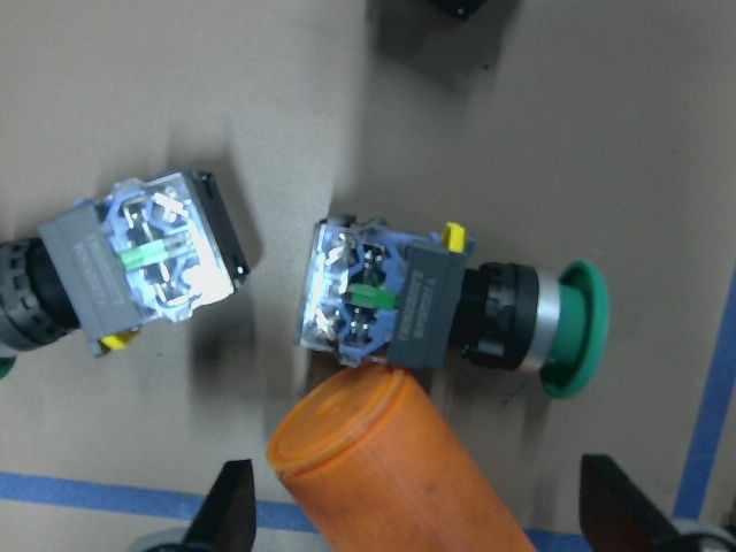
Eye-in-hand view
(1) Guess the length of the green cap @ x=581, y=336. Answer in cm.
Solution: 3.7
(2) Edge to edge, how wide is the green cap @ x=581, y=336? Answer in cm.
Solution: 1.2
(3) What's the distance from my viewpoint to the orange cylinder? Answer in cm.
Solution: 13.1
